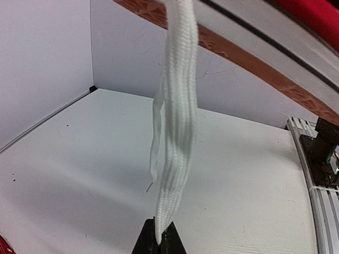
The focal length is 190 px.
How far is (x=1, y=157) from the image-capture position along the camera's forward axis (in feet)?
1.14

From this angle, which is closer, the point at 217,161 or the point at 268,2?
the point at 268,2

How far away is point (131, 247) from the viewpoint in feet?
0.78

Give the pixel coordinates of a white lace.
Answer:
[176, 124]

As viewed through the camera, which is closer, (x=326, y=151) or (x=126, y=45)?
(x=326, y=151)

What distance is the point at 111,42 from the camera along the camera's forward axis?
2.117ft

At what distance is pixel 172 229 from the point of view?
0.08 metres

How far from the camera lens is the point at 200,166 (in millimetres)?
397

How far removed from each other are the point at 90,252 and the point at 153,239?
8.94 inches

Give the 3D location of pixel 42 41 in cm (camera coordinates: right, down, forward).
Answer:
(-37.5, -25.4, 45.2)

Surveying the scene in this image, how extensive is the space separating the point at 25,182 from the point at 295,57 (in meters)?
0.44

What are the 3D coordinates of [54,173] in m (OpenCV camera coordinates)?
(-0.234, 0.095, 0.340)

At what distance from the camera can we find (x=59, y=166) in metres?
0.36

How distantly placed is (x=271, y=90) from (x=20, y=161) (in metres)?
0.71

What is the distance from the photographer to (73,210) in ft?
0.91

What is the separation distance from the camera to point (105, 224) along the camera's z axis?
10.44 inches

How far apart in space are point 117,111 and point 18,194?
1.205 feet

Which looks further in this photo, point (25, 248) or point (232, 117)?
point (232, 117)
